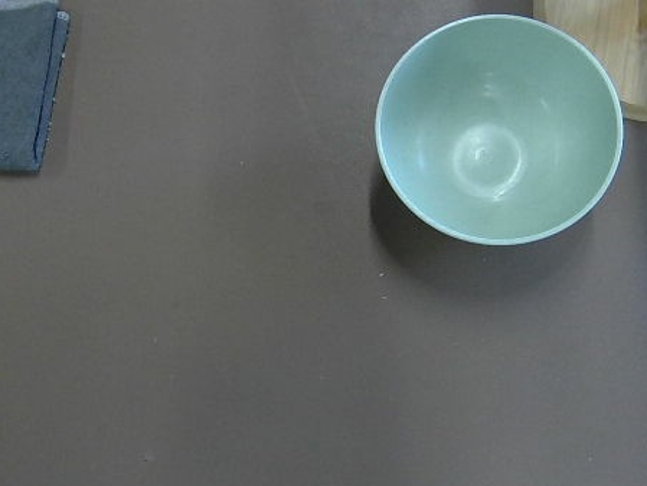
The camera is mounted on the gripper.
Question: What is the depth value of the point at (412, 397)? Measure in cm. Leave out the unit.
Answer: 40.0

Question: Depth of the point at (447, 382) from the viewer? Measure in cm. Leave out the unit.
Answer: 39.9

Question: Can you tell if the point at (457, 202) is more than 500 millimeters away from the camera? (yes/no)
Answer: No.

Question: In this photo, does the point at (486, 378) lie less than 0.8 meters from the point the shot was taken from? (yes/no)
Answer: Yes.

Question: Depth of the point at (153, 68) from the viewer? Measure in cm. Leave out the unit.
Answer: 46.0

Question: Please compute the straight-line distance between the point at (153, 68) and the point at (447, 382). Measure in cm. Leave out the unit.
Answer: 28.6

